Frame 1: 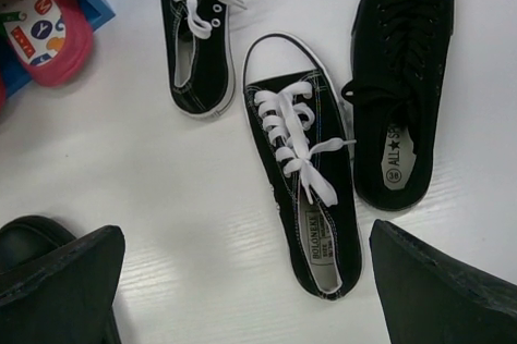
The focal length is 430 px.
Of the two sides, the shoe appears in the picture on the right.
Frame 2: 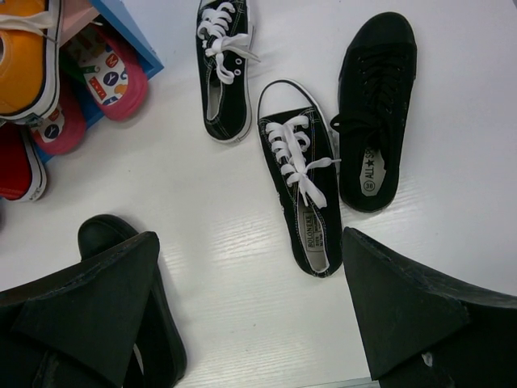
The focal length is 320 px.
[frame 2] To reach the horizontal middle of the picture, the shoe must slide left.
